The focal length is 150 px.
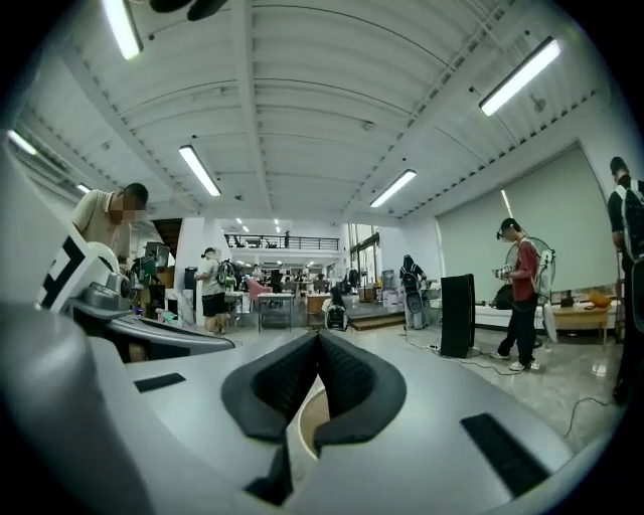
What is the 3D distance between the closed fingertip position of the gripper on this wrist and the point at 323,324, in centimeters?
338.3

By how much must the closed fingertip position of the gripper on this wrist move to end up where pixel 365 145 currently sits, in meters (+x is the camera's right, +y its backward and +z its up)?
(0.651, -1.678, 1.581)

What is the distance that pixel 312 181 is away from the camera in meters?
2.65

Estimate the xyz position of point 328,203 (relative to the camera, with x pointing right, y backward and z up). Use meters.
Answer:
(0.221, -3.508, 1.239)

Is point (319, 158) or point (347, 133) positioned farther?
point (319, 158)

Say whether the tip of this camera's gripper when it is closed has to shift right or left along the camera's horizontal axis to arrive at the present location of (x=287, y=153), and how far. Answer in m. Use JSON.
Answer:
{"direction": "left", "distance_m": 0.459}

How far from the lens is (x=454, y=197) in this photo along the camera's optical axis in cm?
252.7

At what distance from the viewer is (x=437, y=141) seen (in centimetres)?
150.1

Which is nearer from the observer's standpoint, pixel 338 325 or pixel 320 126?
pixel 320 126

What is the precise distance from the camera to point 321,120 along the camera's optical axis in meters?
1.42

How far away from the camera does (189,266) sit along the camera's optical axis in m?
3.18

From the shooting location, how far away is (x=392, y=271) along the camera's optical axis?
4500 mm

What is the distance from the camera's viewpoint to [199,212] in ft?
10.29

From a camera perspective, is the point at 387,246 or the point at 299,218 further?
the point at 387,246

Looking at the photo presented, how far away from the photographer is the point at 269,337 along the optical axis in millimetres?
2545

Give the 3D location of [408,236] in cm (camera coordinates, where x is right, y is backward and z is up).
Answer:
(255.7, -399.6, 53.8)

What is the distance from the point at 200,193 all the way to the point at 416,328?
209.59 inches

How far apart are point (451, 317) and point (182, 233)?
562.6cm

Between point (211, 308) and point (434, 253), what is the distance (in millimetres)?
4980

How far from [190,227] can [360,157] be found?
14.056 ft

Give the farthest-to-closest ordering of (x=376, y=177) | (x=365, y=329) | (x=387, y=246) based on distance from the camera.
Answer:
1. (x=387, y=246)
2. (x=365, y=329)
3. (x=376, y=177)

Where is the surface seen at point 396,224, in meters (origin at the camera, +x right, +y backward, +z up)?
(2.344, -4.243, 0.928)

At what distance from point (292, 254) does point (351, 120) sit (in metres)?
4.33

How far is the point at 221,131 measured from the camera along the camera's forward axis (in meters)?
1.38

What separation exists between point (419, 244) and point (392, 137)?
2951 millimetres

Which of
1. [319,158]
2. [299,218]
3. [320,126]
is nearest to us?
[320,126]

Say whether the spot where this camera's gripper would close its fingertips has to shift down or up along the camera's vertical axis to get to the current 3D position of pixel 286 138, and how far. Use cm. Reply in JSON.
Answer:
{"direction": "up", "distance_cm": 158.6}
